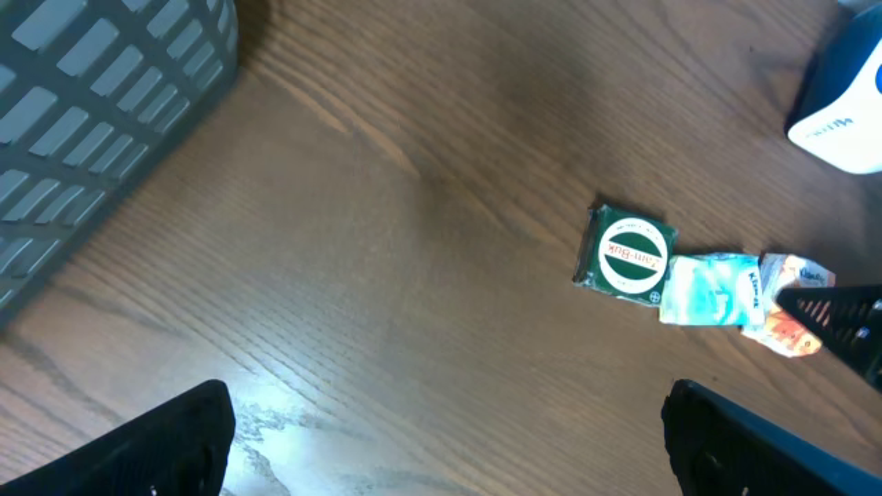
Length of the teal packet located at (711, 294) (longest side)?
about 0.074 metres
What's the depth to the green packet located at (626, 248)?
about 0.331 metres
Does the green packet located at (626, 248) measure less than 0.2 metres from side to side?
yep
